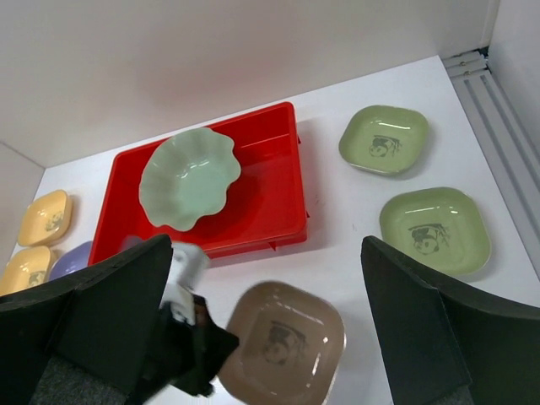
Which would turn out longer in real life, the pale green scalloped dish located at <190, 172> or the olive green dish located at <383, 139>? pale green scalloped dish
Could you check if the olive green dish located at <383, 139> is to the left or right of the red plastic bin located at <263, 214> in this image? right
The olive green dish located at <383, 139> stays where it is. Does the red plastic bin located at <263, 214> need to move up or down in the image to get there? up
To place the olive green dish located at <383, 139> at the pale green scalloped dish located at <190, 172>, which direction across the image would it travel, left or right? left
